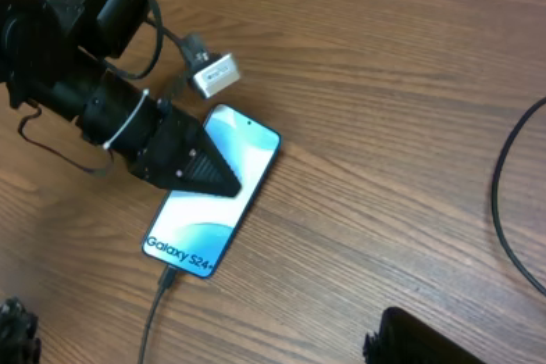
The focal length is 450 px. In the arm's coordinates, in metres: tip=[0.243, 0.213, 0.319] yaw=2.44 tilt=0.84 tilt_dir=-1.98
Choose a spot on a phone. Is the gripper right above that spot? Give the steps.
Phone: pixel (196, 221)
Going straight down, the gripper lands at: (333, 335)
Error right in the picture ≈ -0.119 m
Error up in the picture ≈ 0.105 m
Picture right, in the arm's axes = (cos(yaw), sin(yaw)) = (cos(2.44), sin(2.44)) = (-0.764, 0.645)
Picture up, in the arm's axes = (-sin(yaw), cos(yaw)) = (-0.645, -0.764)
Move = error right * picture right + error up * picture up = -0.119 * (-0.764, 0.645) + 0.105 * (-0.645, -0.764) = (0.023, -0.157) m
New position = tip + move = (0.243, 0.213) + (0.023, -0.157) = (0.266, 0.056) m
Distance to move = sqrt(0.023^2 + (-0.157)^2) = 0.159 m
Lined up (within 0.02 m)? 0.159 >= 0.02, so no
